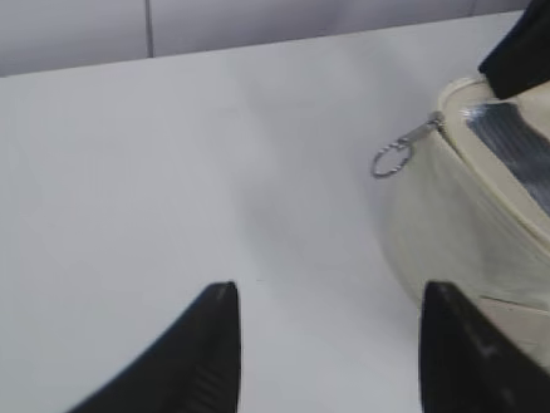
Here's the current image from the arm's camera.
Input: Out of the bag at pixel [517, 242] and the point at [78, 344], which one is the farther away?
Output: point at [78, 344]
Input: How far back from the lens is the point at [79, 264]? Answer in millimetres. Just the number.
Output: 420
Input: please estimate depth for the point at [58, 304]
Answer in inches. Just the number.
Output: 15.8
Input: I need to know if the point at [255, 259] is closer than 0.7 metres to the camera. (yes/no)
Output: Yes
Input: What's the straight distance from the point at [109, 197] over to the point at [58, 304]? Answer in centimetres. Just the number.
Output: 8.9
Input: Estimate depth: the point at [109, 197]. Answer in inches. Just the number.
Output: 18.0
